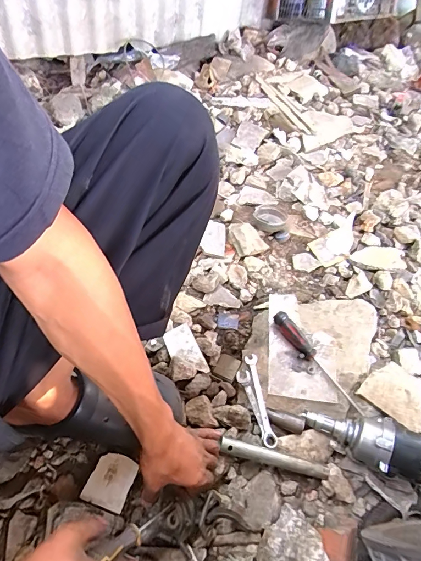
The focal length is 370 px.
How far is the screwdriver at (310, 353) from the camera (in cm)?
66.4
